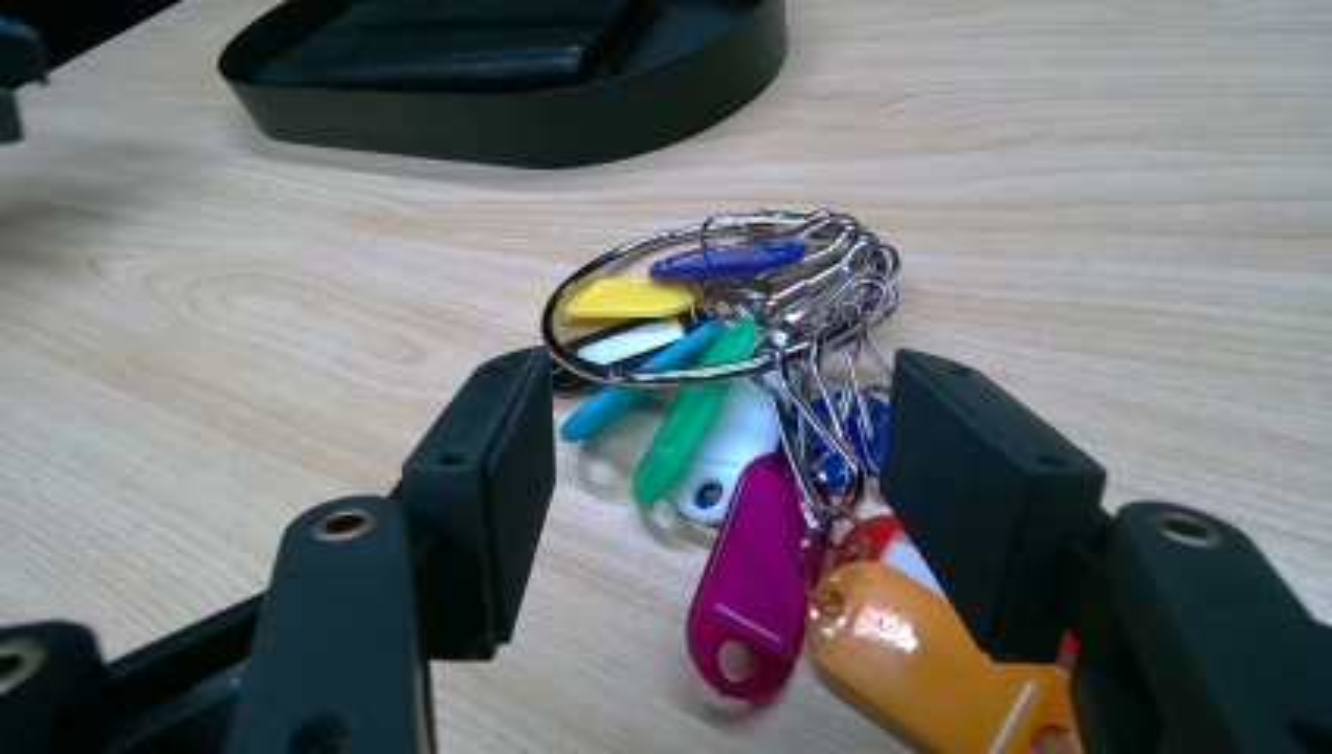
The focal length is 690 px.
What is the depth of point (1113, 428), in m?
0.142
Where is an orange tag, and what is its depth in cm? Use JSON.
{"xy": [909, 651], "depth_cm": 11.1}
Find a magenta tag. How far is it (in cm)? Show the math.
Location: (749, 573)
Opposite edges: (722, 691), (795, 491)
Size in pixels = sqrt((795 - 722)^2 + (691 - 491)^2) = 213 px
Physical size: about 3.8 cm
Distance = focal length * physical size / size in pixels = 690 * 3.8 / 213 = 12.3 cm
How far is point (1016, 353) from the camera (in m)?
0.160
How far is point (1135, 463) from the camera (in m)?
0.136
